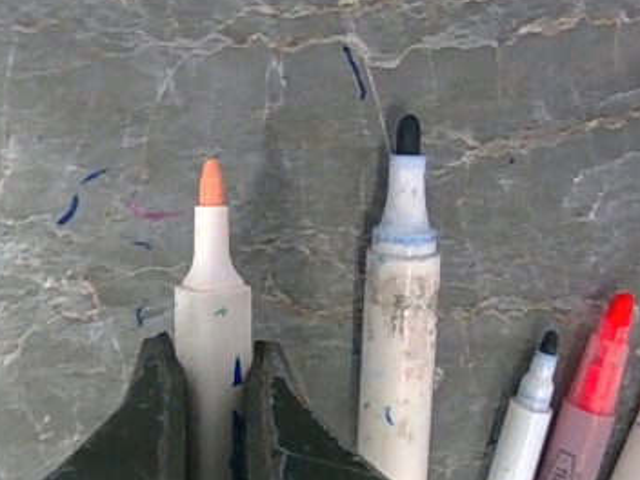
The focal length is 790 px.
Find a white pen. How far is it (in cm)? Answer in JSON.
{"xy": [404, 239], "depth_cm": 15.1}
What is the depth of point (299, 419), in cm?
10.2
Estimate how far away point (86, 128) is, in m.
0.155
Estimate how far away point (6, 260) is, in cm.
16.1
